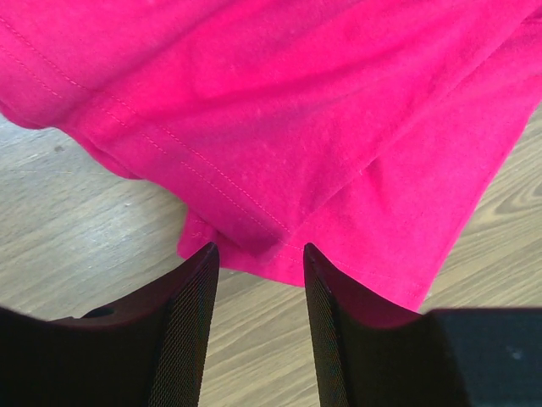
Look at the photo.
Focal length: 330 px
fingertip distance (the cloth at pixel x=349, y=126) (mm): 73
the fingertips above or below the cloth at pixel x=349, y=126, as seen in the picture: below
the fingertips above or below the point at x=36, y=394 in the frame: above
